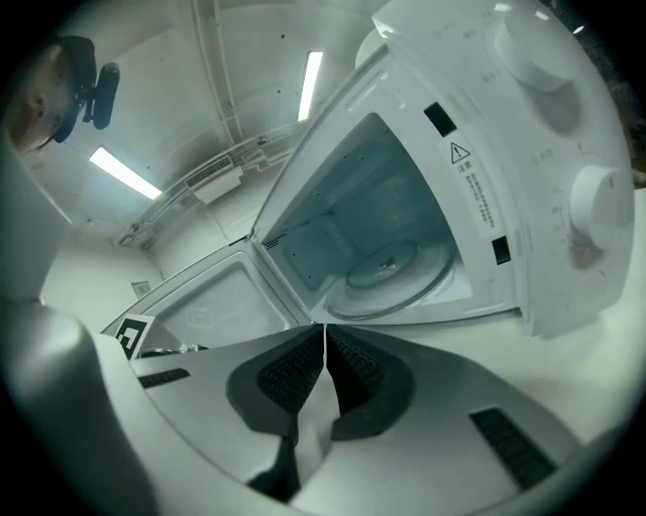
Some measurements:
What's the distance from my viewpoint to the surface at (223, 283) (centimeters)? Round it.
roughly 25 cm
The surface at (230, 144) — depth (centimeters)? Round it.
roughly 231 cm
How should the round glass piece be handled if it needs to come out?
Hold it by the edges, keep it level and lift it out gently so it doesn't knock against the walls.
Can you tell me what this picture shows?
A fisheye view past a gripper's jaws shows a white microwave with its door open and a glass turntable inside, in a room with bright ceiling lights.
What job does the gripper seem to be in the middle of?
Opening or closing a microwave
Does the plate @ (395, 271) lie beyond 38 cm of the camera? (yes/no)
no
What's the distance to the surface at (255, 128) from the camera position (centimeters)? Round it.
roughly 236 cm
